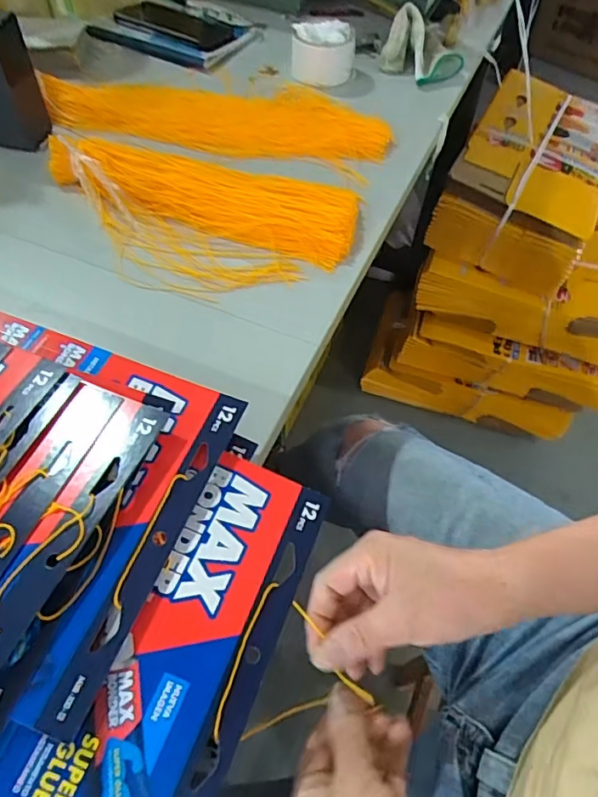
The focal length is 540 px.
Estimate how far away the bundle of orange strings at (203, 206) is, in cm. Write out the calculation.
Edges: (49, 170), (358, 234)
True size ≈ 31.7 cm
Size in pixels = √((358 − 49)² + (234 − 170)²) = 316 px
Depth = focal length × true size / size in pixels = 540 × 31.7 / 316 = 54.2 cm
